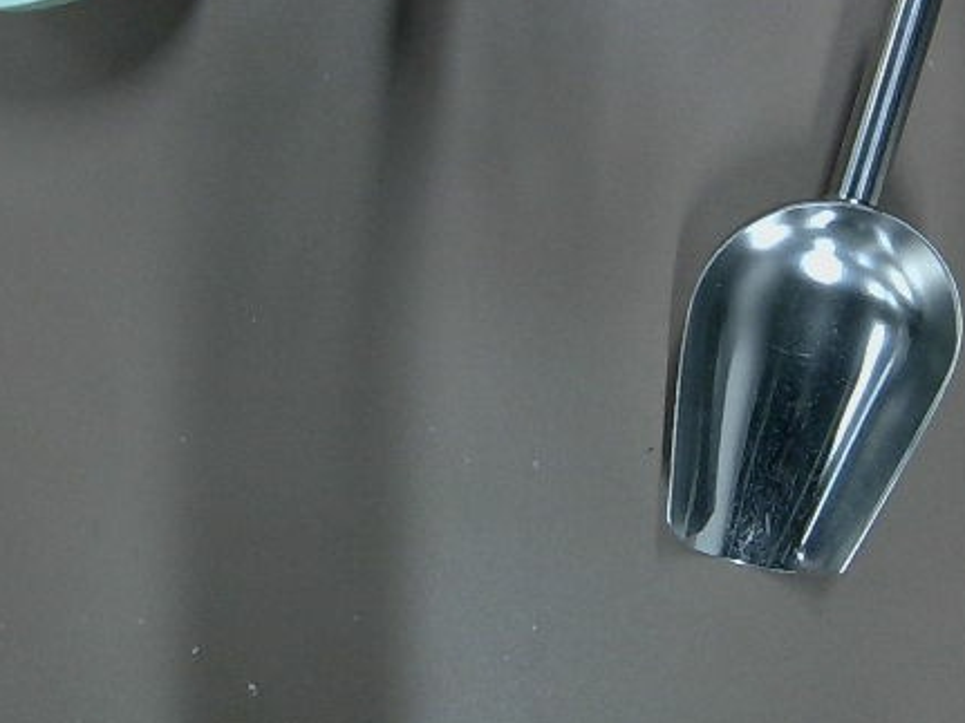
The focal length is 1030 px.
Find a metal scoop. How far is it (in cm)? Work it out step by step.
Location: (822, 316)
Edge pixels: (761, 220), (959, 319)
Size in pixels = sqrt((959 - 761)^2 + (319 - 220)^2) = 221 px
Physical size ≈ 7.9 cm
Depth = focal length * physical size / size in pixels = 1030 * 7.9 / 221 = 36.8 cm
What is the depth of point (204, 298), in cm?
41.3
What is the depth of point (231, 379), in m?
0.411
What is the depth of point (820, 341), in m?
0.382
